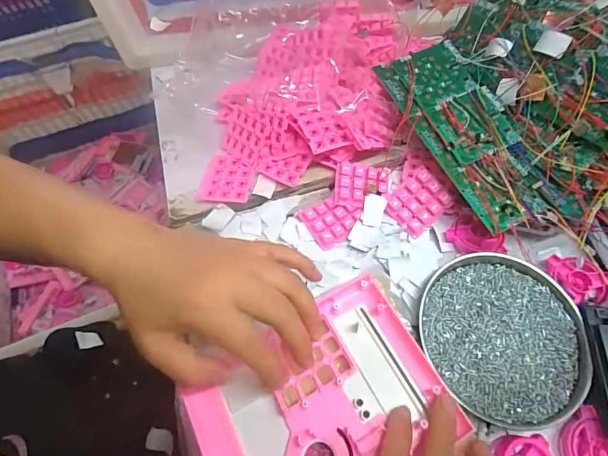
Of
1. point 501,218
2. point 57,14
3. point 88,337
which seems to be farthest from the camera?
point 57,14

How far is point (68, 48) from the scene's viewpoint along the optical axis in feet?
3.472

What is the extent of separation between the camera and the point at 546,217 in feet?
1.093

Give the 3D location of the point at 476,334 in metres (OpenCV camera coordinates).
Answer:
(0.147, 0.091, 0.334)

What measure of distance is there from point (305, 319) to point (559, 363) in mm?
216

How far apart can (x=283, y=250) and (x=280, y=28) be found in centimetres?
33.8

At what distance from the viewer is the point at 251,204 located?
0.423 m

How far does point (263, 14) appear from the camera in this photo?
516mm

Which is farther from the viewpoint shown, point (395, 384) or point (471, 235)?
point (471, 235)

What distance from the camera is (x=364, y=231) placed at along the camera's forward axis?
0.393 m

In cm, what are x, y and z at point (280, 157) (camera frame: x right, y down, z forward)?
(-2.5, -7.5, 42.1)

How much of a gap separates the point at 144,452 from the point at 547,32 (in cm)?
54.8

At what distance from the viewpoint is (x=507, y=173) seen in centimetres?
36.2

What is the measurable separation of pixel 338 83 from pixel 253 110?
98 millimetres

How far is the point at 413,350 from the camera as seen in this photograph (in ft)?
0.990

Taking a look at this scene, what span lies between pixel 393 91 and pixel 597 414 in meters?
0.334

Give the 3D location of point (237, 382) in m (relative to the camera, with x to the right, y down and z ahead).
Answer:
(-0.048, 0.113, 0.304)

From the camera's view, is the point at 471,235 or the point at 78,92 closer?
the point at 471,235

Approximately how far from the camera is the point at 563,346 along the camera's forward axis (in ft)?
1.060

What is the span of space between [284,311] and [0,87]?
1.200 metres

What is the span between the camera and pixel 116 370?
423 mm

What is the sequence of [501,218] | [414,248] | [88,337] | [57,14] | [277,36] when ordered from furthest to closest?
[57,14]
[277,36]
[88,337]
[414,248]
[501,218]
